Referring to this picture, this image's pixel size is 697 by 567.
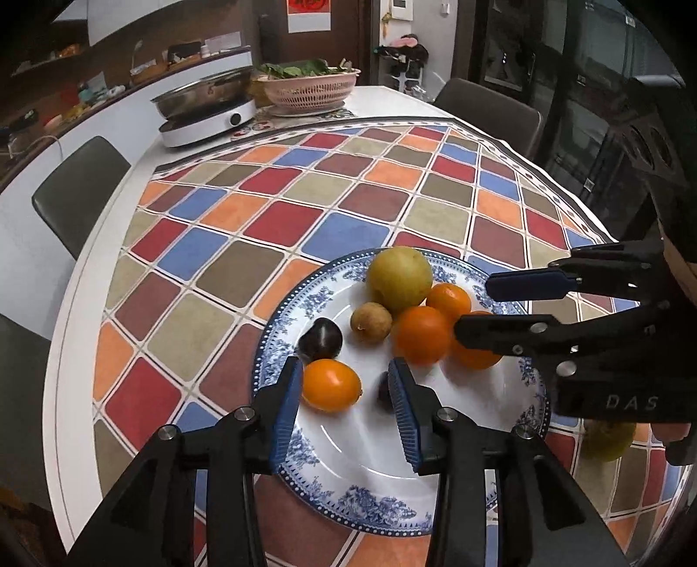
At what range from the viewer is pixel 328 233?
26.1 centimetres

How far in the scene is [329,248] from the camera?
24.8cm

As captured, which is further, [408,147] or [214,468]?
[408,147]

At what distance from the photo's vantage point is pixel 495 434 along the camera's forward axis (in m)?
0.070

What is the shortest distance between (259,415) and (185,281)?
203 mm

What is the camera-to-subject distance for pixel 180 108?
0.390 m

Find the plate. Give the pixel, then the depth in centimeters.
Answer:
(279, 331), 18.3 centimeters

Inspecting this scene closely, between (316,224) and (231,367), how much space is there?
0.164m

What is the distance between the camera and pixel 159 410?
0.507ft

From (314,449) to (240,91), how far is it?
0.655 m

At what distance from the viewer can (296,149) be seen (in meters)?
0.390

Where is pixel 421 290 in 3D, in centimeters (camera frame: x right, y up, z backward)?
(5.2, 0.4, -17.8)

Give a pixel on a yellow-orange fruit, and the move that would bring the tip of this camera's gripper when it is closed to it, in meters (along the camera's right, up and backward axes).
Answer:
(332, 384), offset (-0.007, -0.015, -0.015)

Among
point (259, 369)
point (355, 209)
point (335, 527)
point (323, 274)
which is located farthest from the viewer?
point (355, 209)

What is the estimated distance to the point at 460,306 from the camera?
0.174m

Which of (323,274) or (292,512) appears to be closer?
(292,512)

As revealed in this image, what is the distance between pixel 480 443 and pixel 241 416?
0.075 metres

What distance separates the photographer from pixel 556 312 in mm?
202

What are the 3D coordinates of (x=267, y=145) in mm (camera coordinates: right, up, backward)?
(-140, 272, -412)
